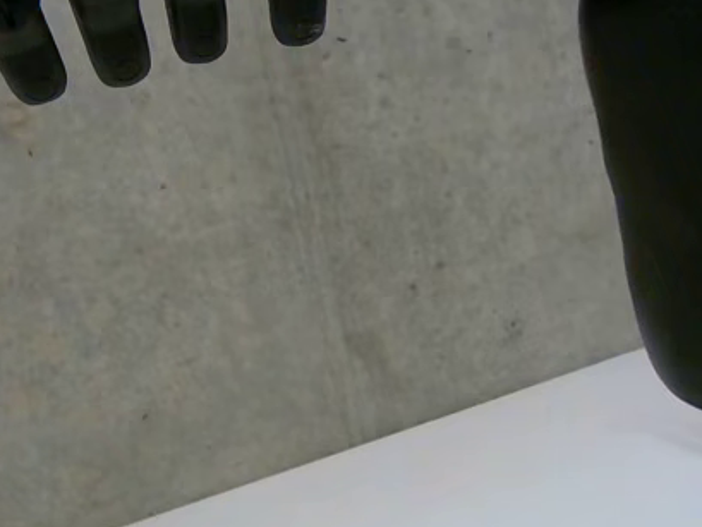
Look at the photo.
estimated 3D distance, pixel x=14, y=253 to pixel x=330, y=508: 374 mm
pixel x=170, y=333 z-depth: 662 mm
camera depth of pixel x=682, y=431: 608 mm
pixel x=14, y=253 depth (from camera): 611 mm
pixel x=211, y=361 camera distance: 677 mm
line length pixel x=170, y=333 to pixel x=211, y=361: 50 mm
